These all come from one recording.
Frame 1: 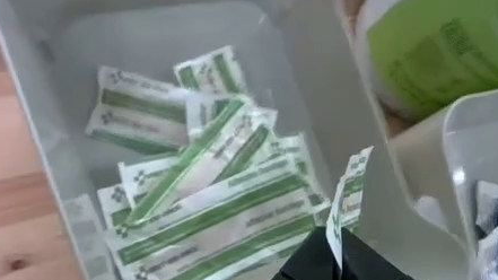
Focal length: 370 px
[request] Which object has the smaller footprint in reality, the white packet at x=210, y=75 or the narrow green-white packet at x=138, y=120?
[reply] The white packet
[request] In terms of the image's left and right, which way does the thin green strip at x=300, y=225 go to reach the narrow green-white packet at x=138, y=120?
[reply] Left
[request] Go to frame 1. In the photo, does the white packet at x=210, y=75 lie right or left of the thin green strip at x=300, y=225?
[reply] Left
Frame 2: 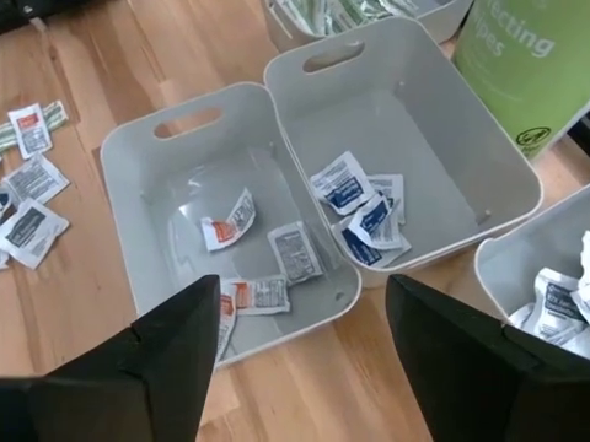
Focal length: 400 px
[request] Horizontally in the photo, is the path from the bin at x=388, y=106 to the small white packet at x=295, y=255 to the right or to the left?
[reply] Left
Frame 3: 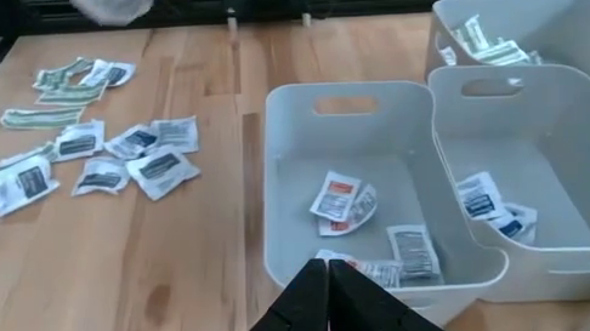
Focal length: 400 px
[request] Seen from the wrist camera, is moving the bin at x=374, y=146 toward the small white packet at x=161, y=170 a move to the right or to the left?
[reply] Left
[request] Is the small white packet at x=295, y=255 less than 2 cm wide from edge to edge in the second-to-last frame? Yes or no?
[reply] No
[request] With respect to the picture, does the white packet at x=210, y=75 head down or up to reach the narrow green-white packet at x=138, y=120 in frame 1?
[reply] Down
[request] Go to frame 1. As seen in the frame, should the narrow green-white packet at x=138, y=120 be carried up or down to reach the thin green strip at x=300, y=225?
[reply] Down
